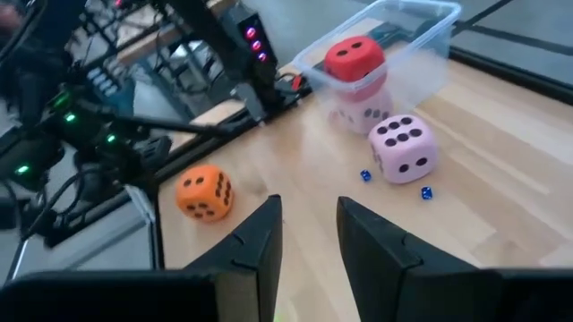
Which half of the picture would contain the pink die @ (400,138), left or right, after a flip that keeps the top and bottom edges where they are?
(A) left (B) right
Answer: A
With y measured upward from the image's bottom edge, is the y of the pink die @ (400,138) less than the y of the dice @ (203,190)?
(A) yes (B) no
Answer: B
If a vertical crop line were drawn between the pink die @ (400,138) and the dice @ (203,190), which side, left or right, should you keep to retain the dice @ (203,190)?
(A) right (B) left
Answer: B
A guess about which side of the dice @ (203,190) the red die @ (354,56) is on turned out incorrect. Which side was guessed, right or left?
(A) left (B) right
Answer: A
